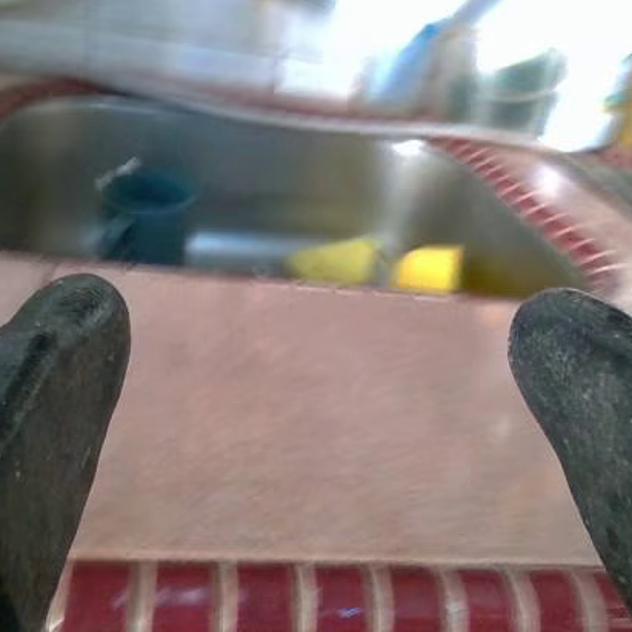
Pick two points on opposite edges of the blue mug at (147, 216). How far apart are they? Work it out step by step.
True size ≈ 7.0 cm
Edge pixels: (105, 210), (188, 223)
Size in the image = √((188 − 105)² + (223 − 210)²) = 84 px
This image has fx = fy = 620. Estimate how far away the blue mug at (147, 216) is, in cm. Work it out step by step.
Depth = focal length × true size ÷ size in the image = 620 × 7.0 ÷ 84 = 51.7 cm
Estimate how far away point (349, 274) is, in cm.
60.4
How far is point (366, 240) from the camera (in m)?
0.648
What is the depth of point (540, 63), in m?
0.571
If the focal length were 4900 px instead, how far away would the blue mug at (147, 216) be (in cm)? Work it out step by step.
Depth = focal length × true size ÷ size in the image = 4900 × 7.0 ÷ 84 = 408.3 cm
